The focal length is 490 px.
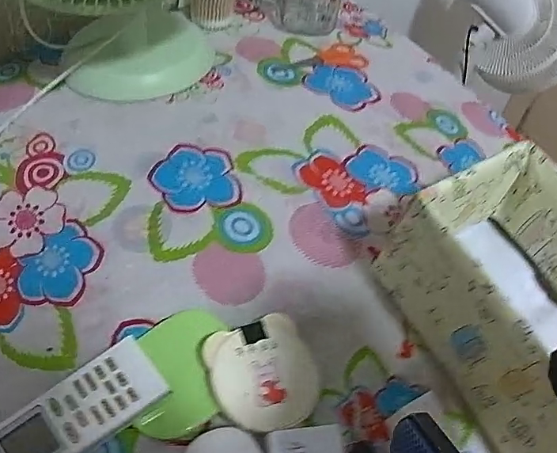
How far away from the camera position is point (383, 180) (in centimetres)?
45.3

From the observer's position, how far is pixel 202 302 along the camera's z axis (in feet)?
1.134

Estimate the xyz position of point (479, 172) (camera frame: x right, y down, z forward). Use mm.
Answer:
(149, -41, 336)

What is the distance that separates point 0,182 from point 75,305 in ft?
0.508

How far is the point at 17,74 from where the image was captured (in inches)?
19.06

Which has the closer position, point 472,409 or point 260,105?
point 472,409

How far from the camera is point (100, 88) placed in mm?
466

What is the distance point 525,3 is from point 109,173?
813 millimetres

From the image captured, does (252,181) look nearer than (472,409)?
No

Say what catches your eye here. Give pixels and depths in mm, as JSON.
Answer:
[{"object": "flowered table", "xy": [107, 163], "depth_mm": 416}, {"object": "green round case", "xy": [177, 352], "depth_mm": 311}, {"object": "yellow patterned box", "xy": [484, 352], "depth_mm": 290}, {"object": "cream bear-shaped gadget", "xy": [259, 372], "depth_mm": 304}, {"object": "white remote", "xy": [83, 413], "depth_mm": 257}]

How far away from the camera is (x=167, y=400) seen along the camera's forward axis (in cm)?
29.0

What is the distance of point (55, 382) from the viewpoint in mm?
288

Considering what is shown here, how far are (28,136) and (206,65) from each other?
209mm

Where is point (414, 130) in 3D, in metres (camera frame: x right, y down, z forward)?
(0.150, -0.104, 0.508)

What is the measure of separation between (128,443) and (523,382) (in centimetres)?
25.3

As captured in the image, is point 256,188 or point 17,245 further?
point 256,188

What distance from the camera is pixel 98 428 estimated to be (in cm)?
25.4

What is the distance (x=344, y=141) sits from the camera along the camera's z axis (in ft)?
1.564
